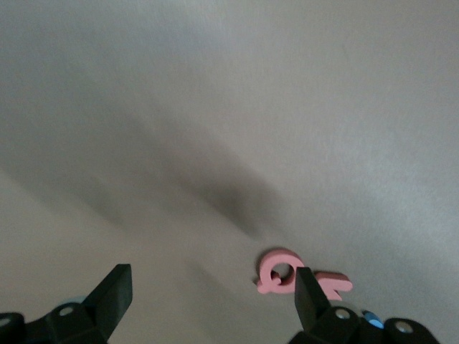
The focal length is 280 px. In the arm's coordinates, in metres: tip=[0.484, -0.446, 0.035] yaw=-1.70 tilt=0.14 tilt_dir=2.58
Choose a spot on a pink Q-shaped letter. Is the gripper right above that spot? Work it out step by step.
Pink Q-shaped letter: at (270, 283)
Going straight down, the gripper lands at: (221, 247)
Error right in the picture ≈ 0.035 m
Error up in the picture ≈ -0.025 m
Picture right, in the arm's axes = (cos(yaw), sin(yaw)) = (cos(-1.70), sin(-1.70)) = (-0.129, -0.992)
Picture up, in the arm's axes = (-sin(yaw), cos(yaw)) = (0.992, -0.129)
Move = error right × picture right + error up × picture up = 0.035 × (-0.129, -0.992) + (-0.025) × (0.992, -0.129) = (-0.029, -0.031) m
Target = tip + move = (0.484, -0.446) + (-0.029, -0.031) = (0.455, -0.477) m
Distance to move = √((-0.029)² + (-0.031)²) = 0.042 m
Lined up (within 0.02 m)? 0.042 ≥ 0.02, so no
